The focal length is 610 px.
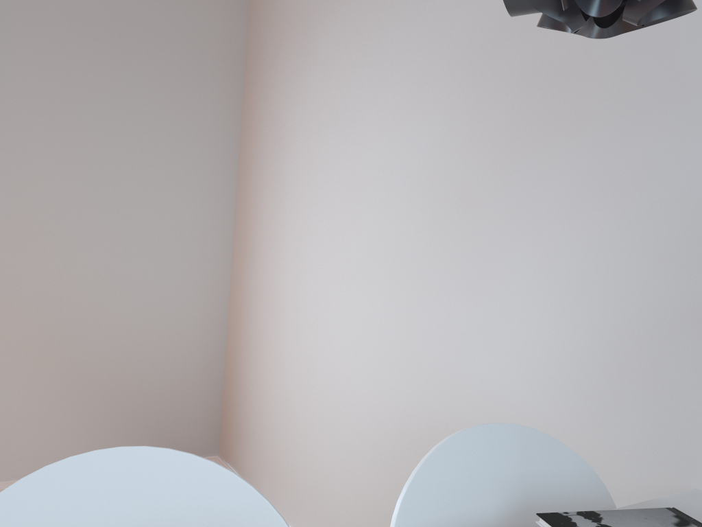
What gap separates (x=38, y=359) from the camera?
99.6 inches

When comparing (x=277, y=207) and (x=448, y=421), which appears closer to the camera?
(x=448, y=421)

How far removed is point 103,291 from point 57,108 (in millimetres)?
791

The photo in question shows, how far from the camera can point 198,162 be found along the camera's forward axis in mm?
2823

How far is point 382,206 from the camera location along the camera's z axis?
72.9 inches

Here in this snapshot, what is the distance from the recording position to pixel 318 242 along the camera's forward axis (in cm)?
219

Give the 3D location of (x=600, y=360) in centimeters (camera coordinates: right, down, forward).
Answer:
(52, 20, 118)

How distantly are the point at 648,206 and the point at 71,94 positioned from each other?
2.27 metres

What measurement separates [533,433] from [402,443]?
0.81 metres

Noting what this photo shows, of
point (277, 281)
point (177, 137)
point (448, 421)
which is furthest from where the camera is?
point (177, 137)

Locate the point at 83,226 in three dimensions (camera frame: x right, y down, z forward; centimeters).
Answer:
(-106, -13, 259)

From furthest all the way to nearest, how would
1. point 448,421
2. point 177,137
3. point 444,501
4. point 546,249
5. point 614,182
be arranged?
point 177,137 → point 448,421 → point 546,249 → point 614,182 → point 444,501

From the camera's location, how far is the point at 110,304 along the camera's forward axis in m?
2.66

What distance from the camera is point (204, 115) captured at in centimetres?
283

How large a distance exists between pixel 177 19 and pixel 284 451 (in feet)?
6.34

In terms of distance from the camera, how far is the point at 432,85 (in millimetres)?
1673

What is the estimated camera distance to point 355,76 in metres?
2.03

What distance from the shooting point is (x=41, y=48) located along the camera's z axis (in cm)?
247

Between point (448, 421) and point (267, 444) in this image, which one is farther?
point (267, 444)

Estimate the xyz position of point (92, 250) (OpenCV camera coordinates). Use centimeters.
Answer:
(-103, -3, 261)

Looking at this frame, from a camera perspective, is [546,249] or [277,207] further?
[277,207]

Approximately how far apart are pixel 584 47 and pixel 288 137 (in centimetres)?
138

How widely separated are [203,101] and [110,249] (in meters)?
0.80
